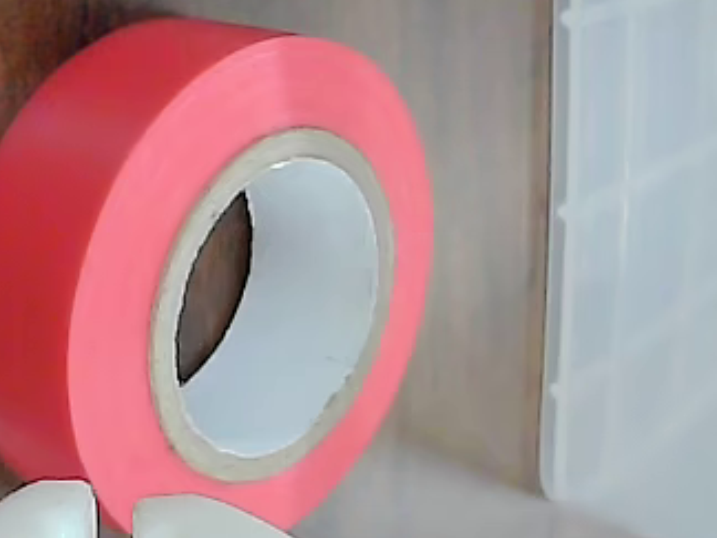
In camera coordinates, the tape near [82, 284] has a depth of 102 mm.
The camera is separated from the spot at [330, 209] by 137 mm.
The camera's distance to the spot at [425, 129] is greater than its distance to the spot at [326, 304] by 37 mm.
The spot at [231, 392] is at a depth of 142 mm.
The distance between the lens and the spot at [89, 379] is 107 mm.
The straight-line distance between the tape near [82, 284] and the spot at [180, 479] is 32 mm.
